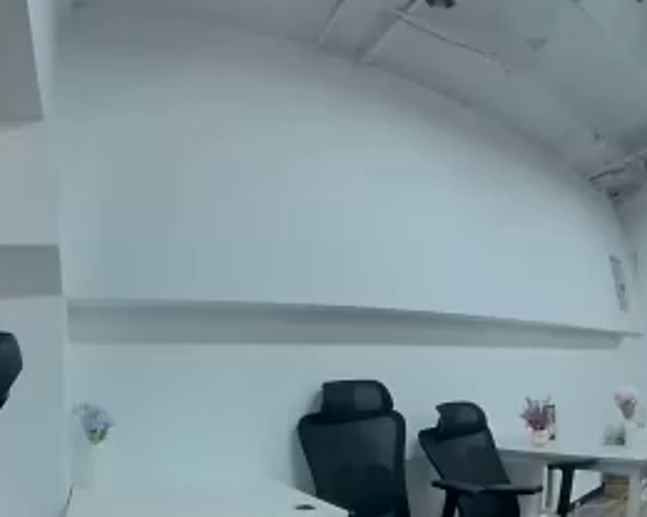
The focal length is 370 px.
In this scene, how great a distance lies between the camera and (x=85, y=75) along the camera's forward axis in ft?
4.74

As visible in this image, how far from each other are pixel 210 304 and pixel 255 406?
0.48 meters

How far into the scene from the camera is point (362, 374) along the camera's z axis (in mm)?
1814

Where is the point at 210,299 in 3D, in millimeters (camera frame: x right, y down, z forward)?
(-415, 147, 1374)

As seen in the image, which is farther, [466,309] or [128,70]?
[466,309]

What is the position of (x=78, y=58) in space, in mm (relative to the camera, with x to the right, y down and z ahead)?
(-1018, -1005, 1461)

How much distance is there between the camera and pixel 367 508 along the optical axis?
1.41 metres

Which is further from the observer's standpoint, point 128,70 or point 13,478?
point 128,70

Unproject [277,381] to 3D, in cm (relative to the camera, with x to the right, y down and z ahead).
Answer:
(-17.8, 52.3, 157.3)

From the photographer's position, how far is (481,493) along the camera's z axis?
130.1 centimetres

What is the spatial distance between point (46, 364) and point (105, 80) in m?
1.29

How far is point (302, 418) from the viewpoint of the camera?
1554 millimetres

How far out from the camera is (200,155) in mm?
1573

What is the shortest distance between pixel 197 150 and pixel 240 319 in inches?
29.61

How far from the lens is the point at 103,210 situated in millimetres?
1272

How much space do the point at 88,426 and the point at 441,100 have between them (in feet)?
9.40

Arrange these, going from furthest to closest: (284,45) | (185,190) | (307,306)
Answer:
(284,45) > (307,306) > (185,190)

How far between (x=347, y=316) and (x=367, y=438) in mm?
578

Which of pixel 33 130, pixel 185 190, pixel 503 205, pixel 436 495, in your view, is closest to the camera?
pixel 33 130

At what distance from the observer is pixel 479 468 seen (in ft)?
5.52

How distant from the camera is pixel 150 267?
129.2 centimetres

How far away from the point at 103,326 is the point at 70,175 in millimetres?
627

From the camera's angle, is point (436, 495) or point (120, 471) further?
point (436, 495)
